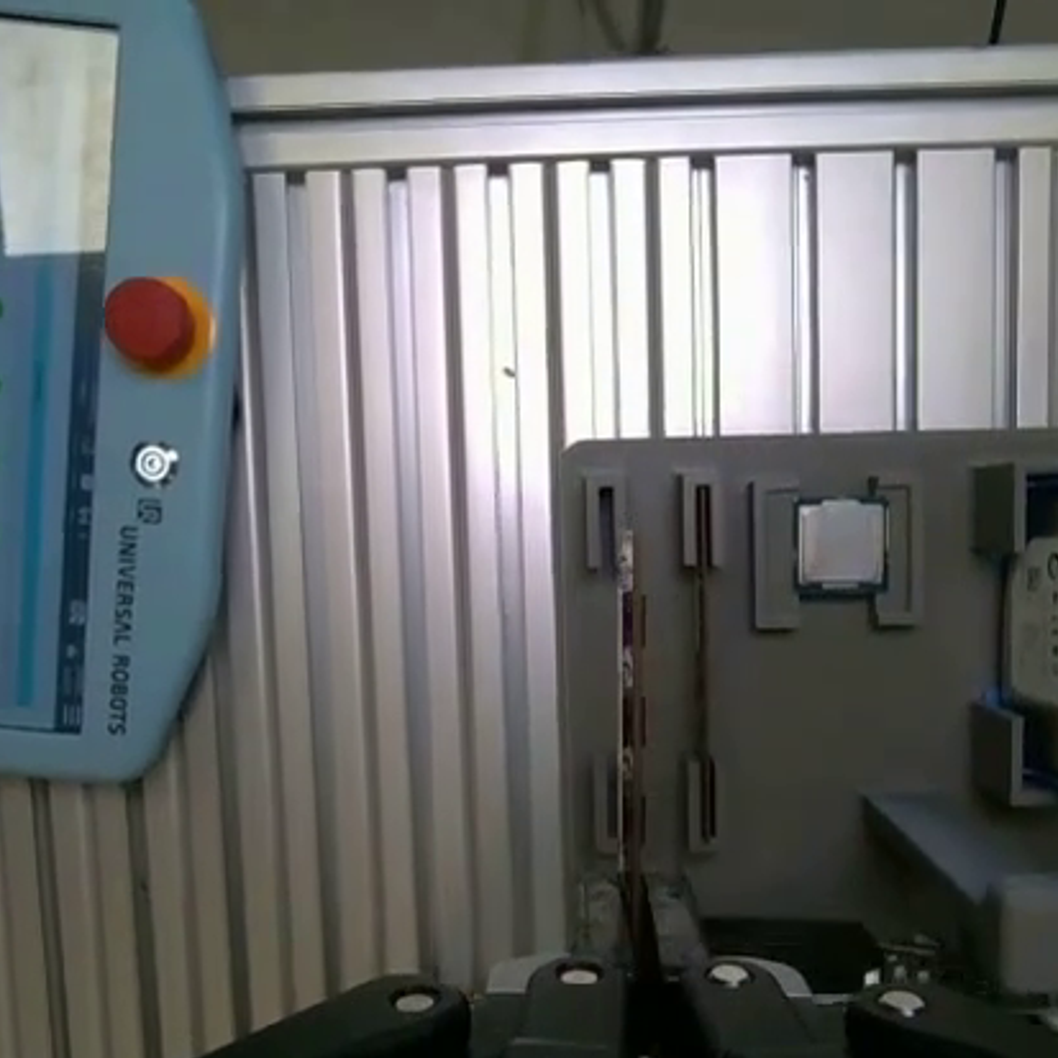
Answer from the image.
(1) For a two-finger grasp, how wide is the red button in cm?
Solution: 3.0
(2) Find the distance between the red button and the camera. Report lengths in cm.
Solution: 35.0
